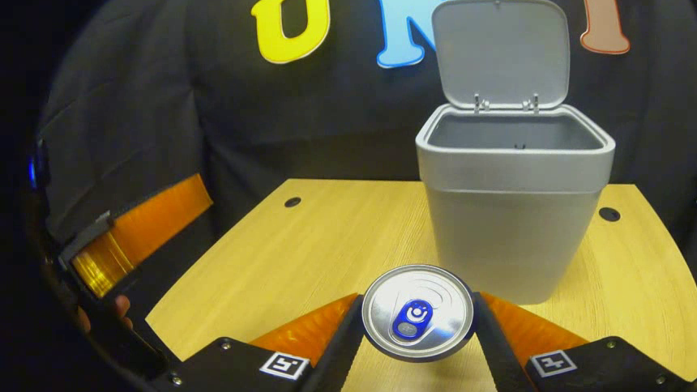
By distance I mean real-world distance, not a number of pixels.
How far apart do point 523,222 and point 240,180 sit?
94.7 cm

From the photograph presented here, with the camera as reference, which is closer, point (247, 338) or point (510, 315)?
point (510, 315)

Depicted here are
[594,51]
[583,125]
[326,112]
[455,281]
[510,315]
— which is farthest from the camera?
[326,112]

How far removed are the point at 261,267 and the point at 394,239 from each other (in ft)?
0.99

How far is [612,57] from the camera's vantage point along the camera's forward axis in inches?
9.88

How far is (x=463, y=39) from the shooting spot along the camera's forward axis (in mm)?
264

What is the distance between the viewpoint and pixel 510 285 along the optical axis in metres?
0.29

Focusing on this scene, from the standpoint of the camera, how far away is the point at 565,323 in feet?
0.72

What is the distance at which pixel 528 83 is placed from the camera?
10.42 inches

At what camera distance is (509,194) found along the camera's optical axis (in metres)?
0.20

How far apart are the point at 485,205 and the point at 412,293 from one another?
0.14 meters

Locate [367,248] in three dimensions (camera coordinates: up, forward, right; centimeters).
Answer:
(-11.8, 51.0, 3.5)

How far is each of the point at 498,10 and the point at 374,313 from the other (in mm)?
392

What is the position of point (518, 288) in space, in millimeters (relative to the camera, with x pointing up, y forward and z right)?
(-156, 288, 230)

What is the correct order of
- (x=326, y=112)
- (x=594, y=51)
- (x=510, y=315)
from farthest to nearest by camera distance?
(x=326, y=112) > (x=594, y=51) > (x=510, y=315)

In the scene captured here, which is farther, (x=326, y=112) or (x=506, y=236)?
(x=326, y=112)

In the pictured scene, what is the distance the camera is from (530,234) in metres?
0.22

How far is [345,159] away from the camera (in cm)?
76.3

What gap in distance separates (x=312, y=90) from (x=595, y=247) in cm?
78.9

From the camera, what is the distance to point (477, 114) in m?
0.33

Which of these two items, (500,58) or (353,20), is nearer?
(500,58)

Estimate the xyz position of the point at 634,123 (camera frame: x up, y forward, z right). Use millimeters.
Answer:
(204, 301, 664)

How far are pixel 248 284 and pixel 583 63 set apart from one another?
2.972 feet
